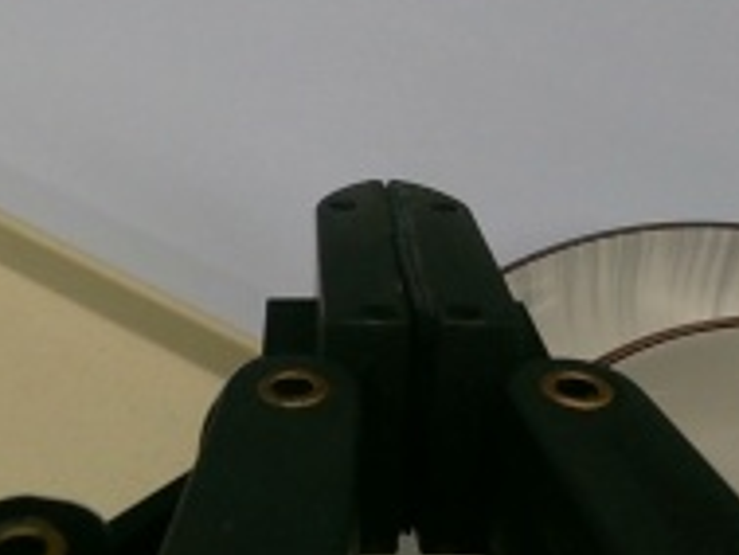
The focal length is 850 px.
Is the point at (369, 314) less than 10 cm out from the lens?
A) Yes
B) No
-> A) Yes
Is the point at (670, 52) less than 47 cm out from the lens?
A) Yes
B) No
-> A) Yes
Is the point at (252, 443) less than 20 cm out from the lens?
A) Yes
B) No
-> A) Yes
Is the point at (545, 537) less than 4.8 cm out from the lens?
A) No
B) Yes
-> A) No
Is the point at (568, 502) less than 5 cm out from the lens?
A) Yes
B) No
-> B) No
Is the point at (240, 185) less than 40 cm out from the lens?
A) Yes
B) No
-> A) Yes
